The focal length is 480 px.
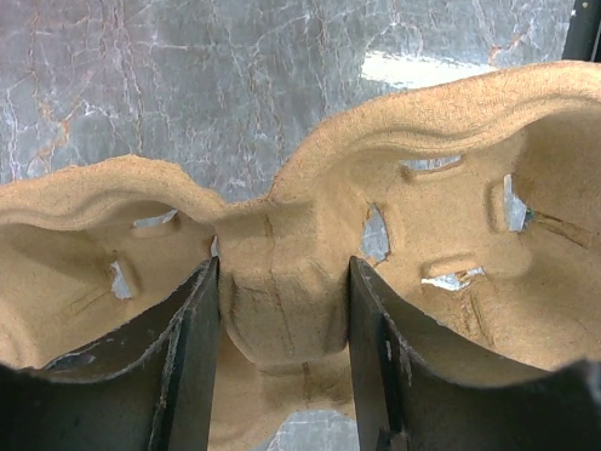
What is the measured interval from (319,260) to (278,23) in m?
0.208

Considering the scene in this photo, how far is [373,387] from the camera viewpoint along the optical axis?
0.333 ft

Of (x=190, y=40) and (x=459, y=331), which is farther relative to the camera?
(x=190, y=40)

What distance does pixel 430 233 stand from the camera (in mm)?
165

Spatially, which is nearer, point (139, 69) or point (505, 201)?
point (505, 201)

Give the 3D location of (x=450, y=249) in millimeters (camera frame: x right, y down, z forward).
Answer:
(52, 8, 168)

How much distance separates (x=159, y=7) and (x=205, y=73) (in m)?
0.050

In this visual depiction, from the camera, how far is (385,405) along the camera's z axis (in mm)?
88

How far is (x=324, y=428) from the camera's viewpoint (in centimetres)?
31.7

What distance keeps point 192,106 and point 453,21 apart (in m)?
0.167

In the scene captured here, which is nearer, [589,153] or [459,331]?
[589,153]

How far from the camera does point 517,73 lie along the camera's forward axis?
10.4 cm

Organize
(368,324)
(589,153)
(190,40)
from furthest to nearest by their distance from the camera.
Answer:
(190,40) → (589,153) → (368,324)

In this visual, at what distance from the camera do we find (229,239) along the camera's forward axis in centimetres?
13.2

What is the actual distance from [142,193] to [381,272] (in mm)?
88

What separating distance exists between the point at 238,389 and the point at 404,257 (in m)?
0.072

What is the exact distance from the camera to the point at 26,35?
0.295 metres

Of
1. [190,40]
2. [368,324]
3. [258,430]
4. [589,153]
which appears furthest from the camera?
[190,40]

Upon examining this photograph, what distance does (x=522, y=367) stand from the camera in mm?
71

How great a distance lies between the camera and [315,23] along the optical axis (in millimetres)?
285

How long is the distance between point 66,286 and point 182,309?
9.1cm

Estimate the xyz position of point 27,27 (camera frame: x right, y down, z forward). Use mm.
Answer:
(-176, -127, 295)

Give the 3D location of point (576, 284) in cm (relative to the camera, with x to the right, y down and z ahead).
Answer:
(8.7, 1.8, 15.0)
